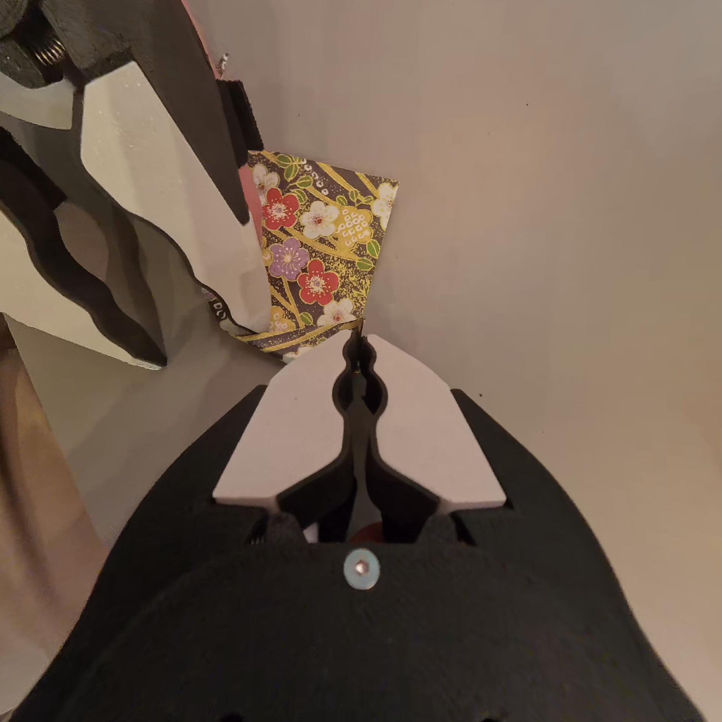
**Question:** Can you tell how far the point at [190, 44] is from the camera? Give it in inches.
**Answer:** 2.7

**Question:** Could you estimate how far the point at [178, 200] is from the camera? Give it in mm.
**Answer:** 87

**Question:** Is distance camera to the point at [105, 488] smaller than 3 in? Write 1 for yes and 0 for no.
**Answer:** 0

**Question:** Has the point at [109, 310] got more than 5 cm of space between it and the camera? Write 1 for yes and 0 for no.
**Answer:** 1

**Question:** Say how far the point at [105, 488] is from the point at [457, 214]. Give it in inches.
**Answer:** 8.5

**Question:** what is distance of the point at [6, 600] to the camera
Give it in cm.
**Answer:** 16.5

